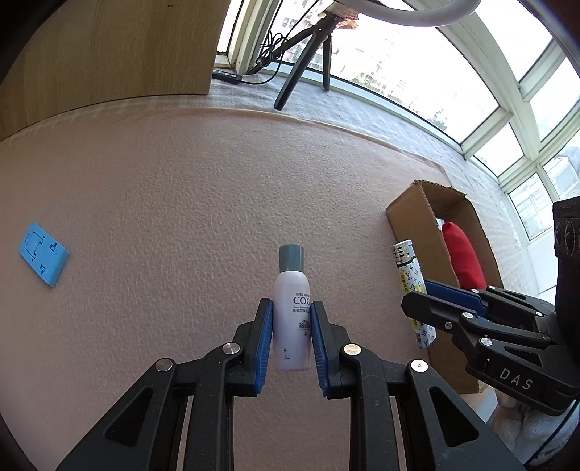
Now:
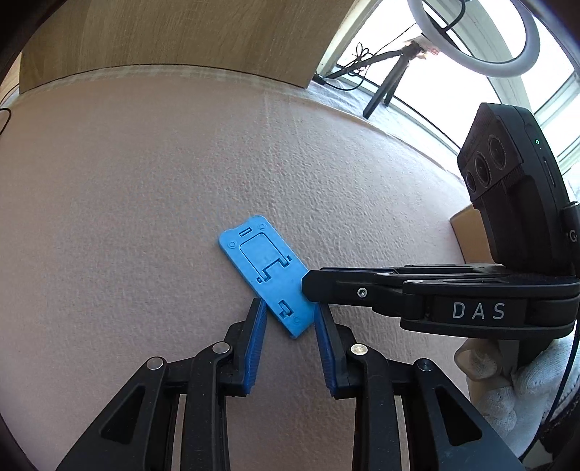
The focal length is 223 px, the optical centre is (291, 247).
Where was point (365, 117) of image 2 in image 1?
[277, 107]
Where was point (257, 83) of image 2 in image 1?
[154, 104]
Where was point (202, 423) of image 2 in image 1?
on the gripper
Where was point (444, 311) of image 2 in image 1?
on the gripper
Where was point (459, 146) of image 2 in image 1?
[436, 125]
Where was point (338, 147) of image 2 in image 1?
[207, 152]
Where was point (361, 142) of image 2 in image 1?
[249, 138]
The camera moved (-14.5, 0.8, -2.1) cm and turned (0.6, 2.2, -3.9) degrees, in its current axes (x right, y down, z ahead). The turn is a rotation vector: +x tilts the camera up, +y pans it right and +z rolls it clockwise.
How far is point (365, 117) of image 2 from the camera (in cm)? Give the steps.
Match in image 1: (277, 107)
Lens distortion: too large to triangulate
Depth ≈ 32.2 cm
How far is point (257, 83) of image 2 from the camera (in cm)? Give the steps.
Match in image 1: (154, 104)
Lens distortion: too large to triangulate
Depth ≈ 24.0 cm
